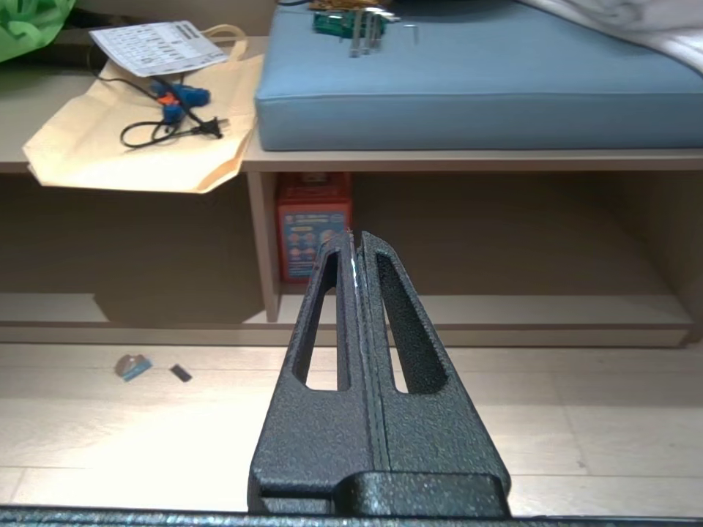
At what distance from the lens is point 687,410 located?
881mm

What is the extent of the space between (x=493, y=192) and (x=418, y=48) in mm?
569

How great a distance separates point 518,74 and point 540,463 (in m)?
0.60

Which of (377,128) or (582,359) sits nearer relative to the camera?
(377,128)

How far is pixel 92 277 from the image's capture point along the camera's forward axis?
0.95 metres

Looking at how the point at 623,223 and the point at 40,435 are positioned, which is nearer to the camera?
the point at 40,435

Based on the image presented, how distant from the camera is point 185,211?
110.2 cm

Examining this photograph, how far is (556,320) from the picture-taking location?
923 mm

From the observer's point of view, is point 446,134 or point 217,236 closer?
point 446,134

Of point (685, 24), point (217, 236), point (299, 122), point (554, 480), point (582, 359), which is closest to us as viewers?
point (299, 122)

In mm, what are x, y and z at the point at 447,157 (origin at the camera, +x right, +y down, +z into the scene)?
(131, -147, 672)

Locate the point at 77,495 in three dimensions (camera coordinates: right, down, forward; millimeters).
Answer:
(-431, 364, 710)

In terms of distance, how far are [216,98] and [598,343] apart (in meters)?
0.84

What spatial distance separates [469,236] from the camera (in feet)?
3.54

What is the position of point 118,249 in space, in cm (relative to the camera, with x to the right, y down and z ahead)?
(-51.2, -3.1, 101.0)

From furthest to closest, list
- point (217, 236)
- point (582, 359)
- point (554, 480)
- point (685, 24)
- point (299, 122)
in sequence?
point (217, 236) > point (582, 359) > point (554, 480) > point (685, 24) > point (299, 122)

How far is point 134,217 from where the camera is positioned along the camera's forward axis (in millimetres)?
1085

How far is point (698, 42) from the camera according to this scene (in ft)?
2.22

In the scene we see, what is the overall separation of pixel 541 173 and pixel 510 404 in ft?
2.10

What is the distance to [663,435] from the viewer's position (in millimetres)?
844

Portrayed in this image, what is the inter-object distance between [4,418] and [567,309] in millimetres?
1054

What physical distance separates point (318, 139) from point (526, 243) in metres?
0.61

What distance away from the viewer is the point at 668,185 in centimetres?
99.9
